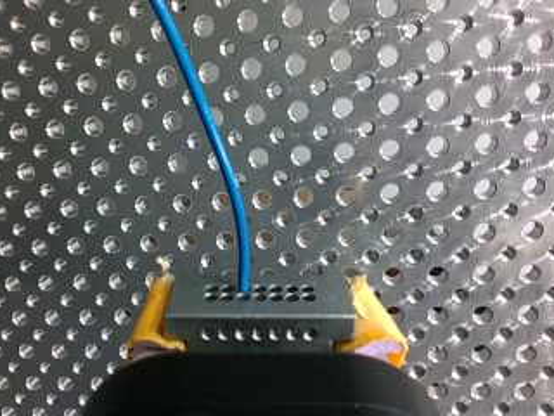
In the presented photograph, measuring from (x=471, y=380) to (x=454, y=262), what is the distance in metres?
0.062

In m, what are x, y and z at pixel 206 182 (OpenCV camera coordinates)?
(-0.034, -0.012, 0.253)

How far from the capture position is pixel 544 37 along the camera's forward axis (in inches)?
8.73

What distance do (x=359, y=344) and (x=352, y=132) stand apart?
142 millimetres

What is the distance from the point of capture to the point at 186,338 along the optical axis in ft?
0.358

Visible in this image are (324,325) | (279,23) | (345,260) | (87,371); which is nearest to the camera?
(324,325)

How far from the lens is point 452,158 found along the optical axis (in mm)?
236

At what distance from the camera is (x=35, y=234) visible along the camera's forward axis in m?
0.269

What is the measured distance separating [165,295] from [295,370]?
1.94 inches

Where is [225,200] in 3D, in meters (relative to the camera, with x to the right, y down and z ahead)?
(-0.025, -0.004, 0.254)

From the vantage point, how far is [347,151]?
0.241 m

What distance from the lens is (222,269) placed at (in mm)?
260

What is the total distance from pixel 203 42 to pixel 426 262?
0.145 m

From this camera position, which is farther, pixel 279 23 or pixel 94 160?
pixel 94 160

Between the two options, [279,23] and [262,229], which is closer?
[279,23]

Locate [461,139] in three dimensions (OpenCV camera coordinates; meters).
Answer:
(0.081, -0.030, 0.234)

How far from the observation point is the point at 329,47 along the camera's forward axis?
232 mm

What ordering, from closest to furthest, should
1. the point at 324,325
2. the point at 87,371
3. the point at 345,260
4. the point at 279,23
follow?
the point at 324,325 → the point at 279,23 → the point at 345,260 → the point at 87,371

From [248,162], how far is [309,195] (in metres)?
0.033

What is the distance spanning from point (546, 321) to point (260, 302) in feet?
0.625

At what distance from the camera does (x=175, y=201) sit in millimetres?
257

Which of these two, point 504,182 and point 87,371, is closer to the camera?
point 504,182

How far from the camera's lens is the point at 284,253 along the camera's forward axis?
0.257 meters
